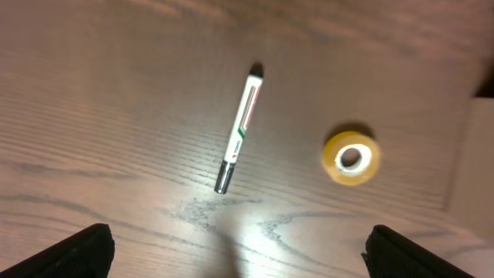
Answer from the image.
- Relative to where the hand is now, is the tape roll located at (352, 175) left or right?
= right
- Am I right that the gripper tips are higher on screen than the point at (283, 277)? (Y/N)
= Y
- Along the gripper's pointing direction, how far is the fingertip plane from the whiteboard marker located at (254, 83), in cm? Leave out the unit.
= 19.7
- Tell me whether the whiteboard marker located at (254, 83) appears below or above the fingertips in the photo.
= above
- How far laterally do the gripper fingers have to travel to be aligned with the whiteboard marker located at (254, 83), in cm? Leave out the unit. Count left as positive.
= -1.8
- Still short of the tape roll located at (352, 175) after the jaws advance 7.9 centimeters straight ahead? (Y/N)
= Y
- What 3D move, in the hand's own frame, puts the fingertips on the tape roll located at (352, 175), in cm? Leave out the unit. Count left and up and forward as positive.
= (-12.3, -8.3, 17.0)
